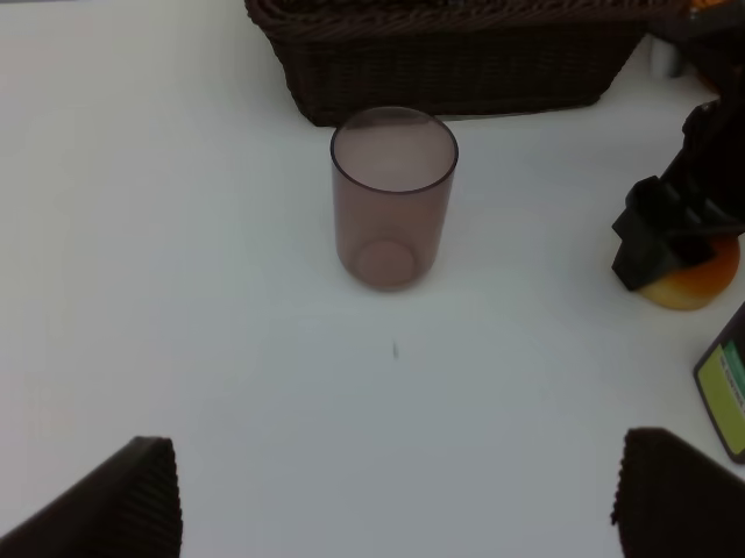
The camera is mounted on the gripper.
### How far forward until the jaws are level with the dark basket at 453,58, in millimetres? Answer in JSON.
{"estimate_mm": 397}

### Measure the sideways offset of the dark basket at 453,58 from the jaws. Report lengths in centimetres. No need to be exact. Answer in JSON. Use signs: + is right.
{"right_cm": 5}

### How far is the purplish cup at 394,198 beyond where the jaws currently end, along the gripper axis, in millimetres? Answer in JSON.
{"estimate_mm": 240}

